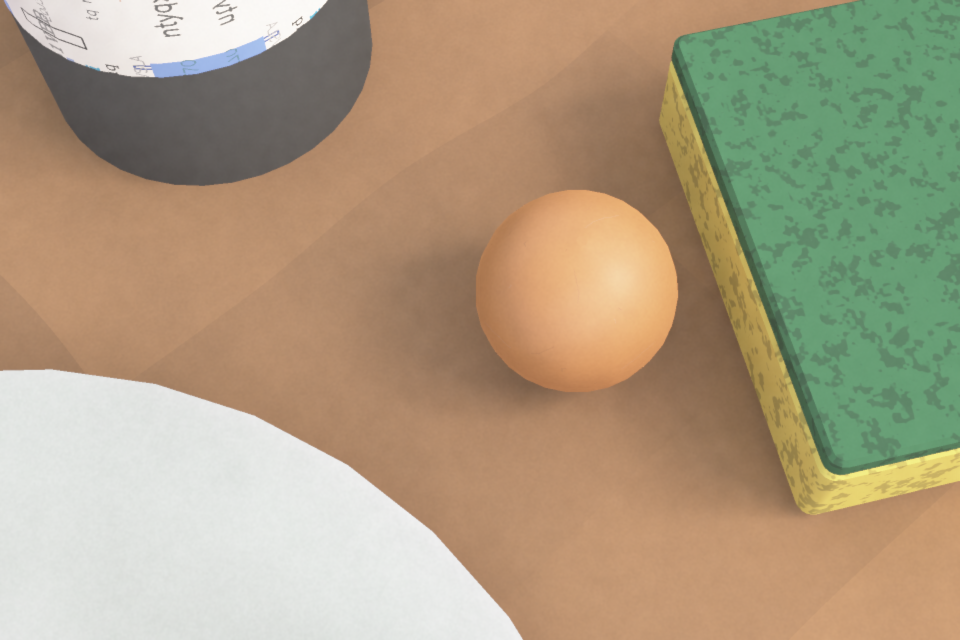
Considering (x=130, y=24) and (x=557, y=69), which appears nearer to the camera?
(x=130, y=24)

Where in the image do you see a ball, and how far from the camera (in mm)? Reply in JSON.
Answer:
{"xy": [576, 291], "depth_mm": 238}

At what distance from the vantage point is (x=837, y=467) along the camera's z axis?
0.763ft

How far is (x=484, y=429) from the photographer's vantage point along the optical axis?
267mm

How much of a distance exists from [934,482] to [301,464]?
123 millimetres

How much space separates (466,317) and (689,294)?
1.89 inches

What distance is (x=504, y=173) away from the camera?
0.965 feet

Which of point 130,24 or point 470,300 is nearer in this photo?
point 130,24

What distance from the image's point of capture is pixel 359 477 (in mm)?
246

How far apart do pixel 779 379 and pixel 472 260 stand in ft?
0.237

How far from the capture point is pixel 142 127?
10.81 inches

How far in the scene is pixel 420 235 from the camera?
28.7cm

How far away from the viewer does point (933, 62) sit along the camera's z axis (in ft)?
0.886

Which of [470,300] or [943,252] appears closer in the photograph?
[943,252]

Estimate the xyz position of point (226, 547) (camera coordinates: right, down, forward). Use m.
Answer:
(-0.047, 0.043, 0.244)

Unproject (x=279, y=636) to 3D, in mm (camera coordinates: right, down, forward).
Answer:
(-37, 58, 238)

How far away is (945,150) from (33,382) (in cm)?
18.6

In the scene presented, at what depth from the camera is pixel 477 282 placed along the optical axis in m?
0.255
